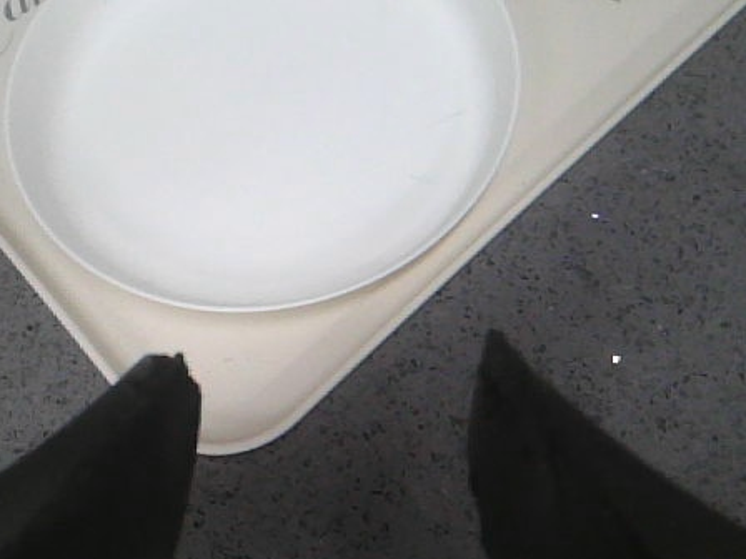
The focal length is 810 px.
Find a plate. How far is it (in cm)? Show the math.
Position in the image: (263, 90)
Opposite edges: (7, 98), (517, 98)
Size in pixels = 517 - 7 = 510 px
Real size ≈ 18.3 cm
Distance from the camera = focal length · real size / size in pixels = 810 · 18.3 / 510 = 29.1 cm
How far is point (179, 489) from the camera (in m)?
0.113
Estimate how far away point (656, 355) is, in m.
0.258
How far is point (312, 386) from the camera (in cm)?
25.6
